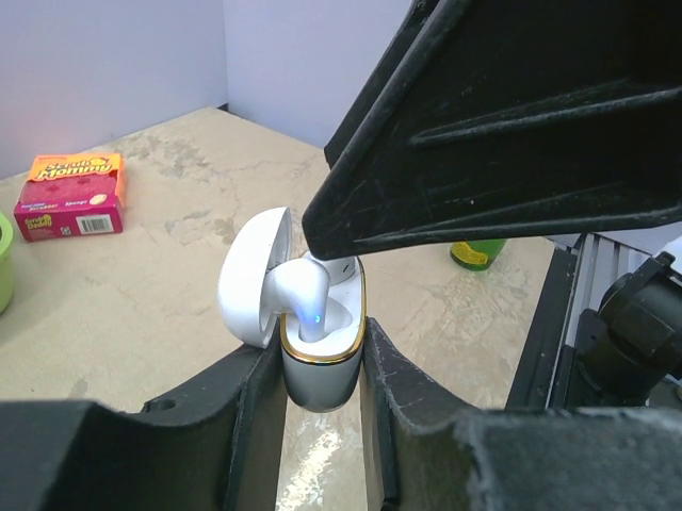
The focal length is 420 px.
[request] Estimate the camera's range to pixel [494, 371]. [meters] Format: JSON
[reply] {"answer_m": 0.431}
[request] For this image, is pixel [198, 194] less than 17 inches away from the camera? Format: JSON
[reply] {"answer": false}
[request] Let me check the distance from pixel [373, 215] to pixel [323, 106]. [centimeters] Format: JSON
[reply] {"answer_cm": 72.4}
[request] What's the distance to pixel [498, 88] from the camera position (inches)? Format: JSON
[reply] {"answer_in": 3.2}
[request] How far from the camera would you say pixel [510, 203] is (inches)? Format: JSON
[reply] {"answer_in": 3.6}
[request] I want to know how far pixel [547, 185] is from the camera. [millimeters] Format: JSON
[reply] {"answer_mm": 88}
